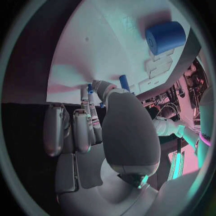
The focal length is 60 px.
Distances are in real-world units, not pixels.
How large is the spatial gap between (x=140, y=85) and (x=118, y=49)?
0.535ft

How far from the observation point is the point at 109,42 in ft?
0.207

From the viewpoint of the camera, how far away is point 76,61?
71mm

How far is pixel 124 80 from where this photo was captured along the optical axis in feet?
0.388

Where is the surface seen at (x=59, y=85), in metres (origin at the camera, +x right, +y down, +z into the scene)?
(-0.097, -0.036, 0.097)

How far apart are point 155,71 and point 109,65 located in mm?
116

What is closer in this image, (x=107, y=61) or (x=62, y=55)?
(x=62, y=55)

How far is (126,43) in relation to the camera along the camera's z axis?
0.066 meters

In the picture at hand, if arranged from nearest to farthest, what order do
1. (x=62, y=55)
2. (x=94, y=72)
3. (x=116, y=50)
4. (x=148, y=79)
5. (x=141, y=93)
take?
(x=62, y=55) < (x=116, y=50) < (x=94, y=72) < (x=148, y=79) < (x=141, y=93)

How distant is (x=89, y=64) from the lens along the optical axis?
0.085 metres

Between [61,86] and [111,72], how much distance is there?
10.9 cm

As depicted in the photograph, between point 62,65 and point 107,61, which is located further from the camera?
point 107,61

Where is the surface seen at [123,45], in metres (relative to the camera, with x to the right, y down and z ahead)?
(0.024, -0.074, 0.070)

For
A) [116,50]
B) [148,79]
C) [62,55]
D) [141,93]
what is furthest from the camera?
[141,93]

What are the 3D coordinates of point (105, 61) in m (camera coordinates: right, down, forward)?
(-0.003, -0.062, 0.091)

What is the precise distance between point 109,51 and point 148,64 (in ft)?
0.323

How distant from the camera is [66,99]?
164 millimetres

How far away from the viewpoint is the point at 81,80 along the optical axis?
0.363 ft

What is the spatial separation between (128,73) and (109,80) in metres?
0.052

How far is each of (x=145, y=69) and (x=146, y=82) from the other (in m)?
0.064

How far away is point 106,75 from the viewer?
0.123 m

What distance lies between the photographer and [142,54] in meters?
0.085

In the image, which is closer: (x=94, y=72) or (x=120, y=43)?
(x=120, y=43)
